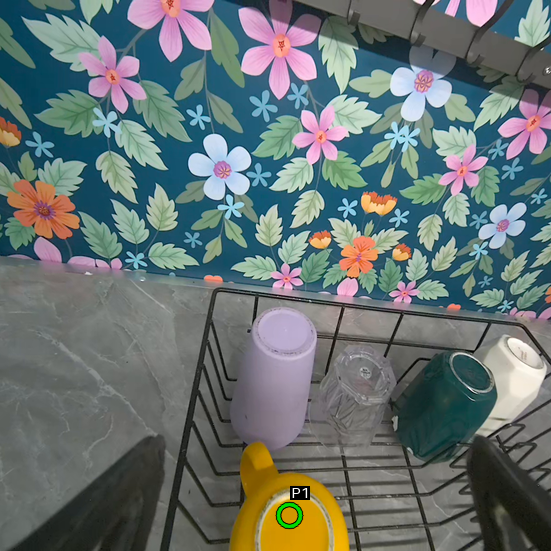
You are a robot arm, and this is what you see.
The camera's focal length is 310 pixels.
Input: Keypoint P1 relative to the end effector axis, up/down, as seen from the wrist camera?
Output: Down 13.8 cm
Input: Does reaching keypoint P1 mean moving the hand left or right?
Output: Left
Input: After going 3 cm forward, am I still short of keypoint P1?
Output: Yes
